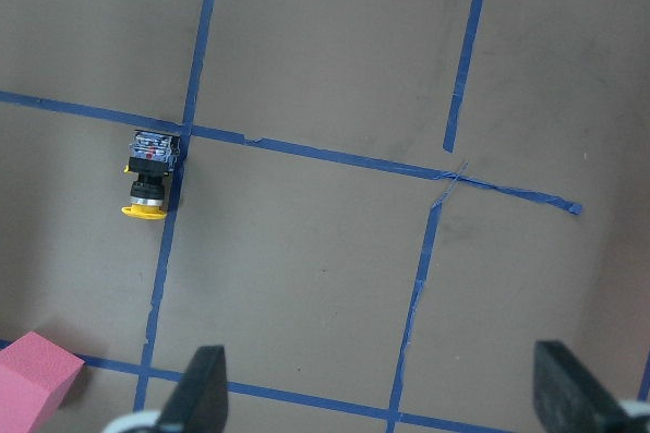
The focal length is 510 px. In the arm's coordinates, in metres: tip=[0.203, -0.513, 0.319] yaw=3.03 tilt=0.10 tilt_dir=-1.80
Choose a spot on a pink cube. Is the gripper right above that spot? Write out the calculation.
Pink cube: pixel (33, 373)
Going straight down, the gripper lands at: (352, 233)
Error right in the picture ≈ -0.278 m
Error up in the picture ≈ -0.109 m
Picture right, in the arm's axes = (cos(yaw), sin(yaw)) = (cos(3.03), sin(3.03)) = (-0.994, 0.111)
Picture up, in the arm's axes = (-sin(yaw), cos(yaw)) = (-0.111, -0.994)
Move = error right × picture right + error up × picture up = -0.278 × (-0.994, 0.111) + (-0.109) × (-0.111, -0.994) = (0.288, 0.077) m
Goal = tip + move = (0.203, -0.513) + (0.288, 0.077) = (0.491, -0.436) m
Length of the move = √(0.288² + 0.077²) = 0.298 m
Lined up (within 0.02 m)? 0.298 ≥ 0.02, so no
